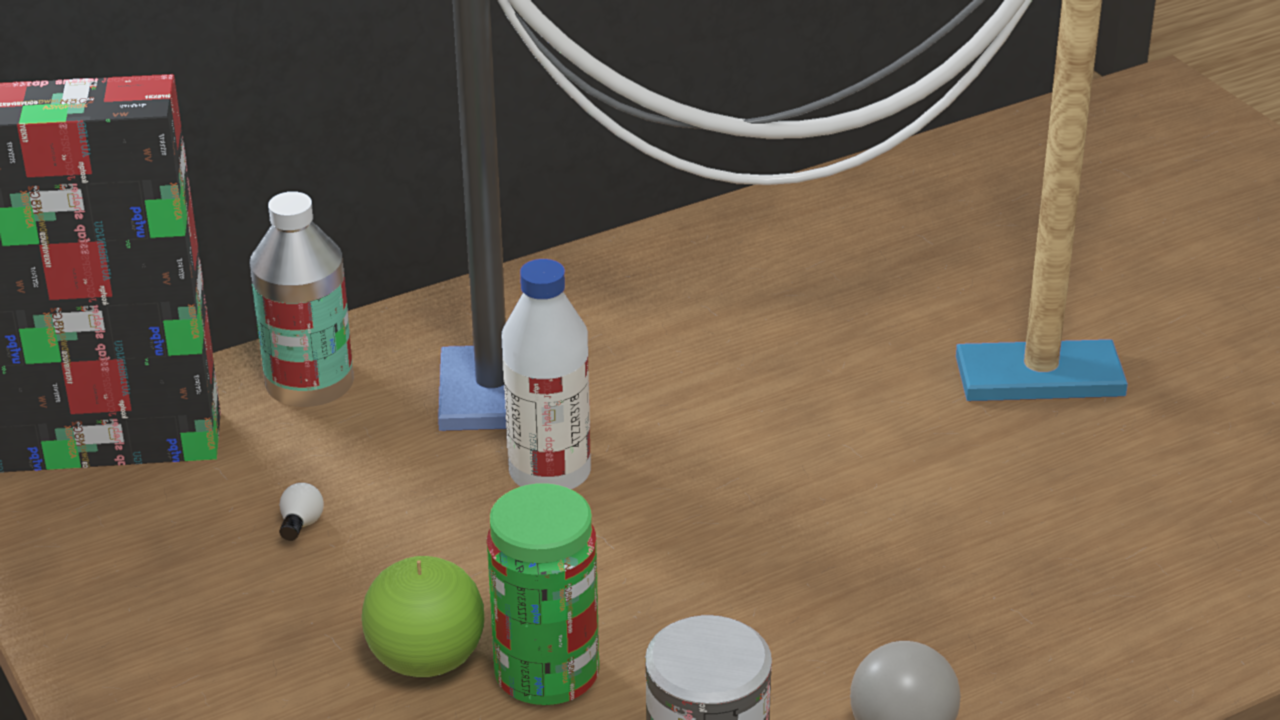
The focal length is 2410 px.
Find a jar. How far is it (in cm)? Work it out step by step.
Pixel: (543, 594)
Opposite edges: (540, 483), (545, 704)
Size in pixels = √((545 − 540)² + (704 − 483)²) = 221 px
Real size ≈ 14.4 cm
Depth = focal length × real size / size in pixels = 2410 × 14.4 / 221 = 157.0 cm
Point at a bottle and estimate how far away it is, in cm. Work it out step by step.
Pixel: (546, 382)
Opposite edges: (504, 375), (588, 372)
Size in pixels = √((588 − 504)² + (375 − 372)²) = 84 px
Real size ≈ 5.8 cm
Depth = focal length × real size / size in pixels = 2410 × 5.8 / 84 = 166.4 cm
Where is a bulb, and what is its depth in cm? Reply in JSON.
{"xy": [299, 509], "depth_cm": 165.8}
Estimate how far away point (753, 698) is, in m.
1.398
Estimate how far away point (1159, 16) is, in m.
3.875
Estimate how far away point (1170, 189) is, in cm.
202.5
